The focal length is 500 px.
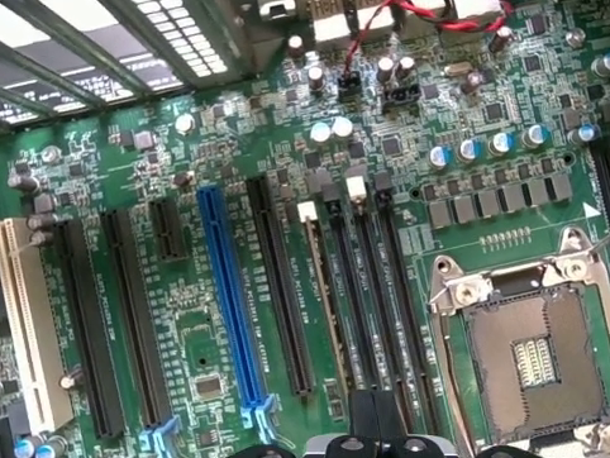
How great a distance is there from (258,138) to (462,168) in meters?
0.088

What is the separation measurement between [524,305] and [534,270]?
0.015 meters

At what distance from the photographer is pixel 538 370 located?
0.669 ft

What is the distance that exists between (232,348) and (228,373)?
1.8 cm

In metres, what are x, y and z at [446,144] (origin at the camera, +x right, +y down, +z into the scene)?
(0.060, -0.036, 0.208)

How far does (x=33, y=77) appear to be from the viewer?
0.174m

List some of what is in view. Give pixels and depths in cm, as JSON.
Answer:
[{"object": "open processor socket", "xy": [534, 353], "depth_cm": 20.4}]

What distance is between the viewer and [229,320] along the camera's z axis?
20.3 cm

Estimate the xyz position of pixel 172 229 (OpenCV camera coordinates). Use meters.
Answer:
(-0.054, 0.000, 0.209)

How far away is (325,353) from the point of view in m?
0.210

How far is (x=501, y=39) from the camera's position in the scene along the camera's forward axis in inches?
7.79

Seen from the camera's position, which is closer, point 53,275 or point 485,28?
point 485,28

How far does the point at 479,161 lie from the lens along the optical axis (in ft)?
0.679

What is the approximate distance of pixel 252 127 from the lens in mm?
214

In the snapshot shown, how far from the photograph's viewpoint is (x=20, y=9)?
0.432ft

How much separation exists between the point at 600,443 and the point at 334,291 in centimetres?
12.6
